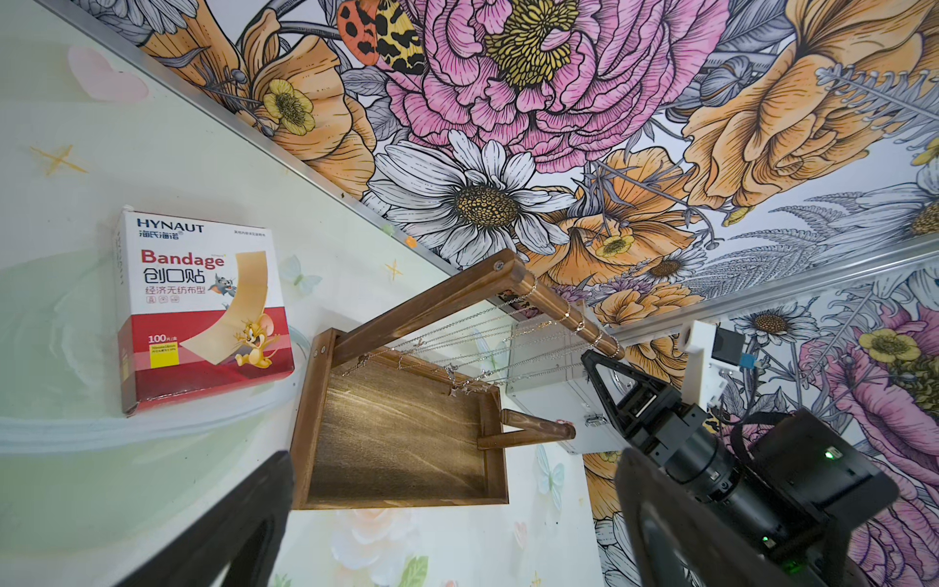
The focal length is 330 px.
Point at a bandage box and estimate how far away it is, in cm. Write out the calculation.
Pixel: (203, 339)
Edges: (198, 220), (208, 394)
Size in pixels = √((208 - 198)² + (394 - 220)²) = 174 px
Actual size ≈ 13.3 cm
Depth = focal length × actual size / size in pixels = 330 × 13.3 / 174 = 25.2 cm
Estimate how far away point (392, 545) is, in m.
0.351
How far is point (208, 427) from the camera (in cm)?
26.9
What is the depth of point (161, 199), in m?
0.299
